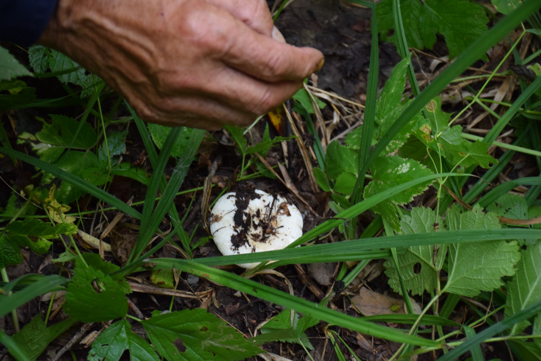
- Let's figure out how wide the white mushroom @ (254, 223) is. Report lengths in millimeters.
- 72 mm
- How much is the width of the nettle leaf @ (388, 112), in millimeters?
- 31 mm
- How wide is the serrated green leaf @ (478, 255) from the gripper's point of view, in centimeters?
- 6.0 cm
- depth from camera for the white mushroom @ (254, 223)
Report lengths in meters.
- 0.361 m
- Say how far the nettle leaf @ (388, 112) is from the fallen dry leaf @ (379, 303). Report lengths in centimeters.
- 15.0 cm
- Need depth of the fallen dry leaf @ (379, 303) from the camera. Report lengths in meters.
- 0.358 m
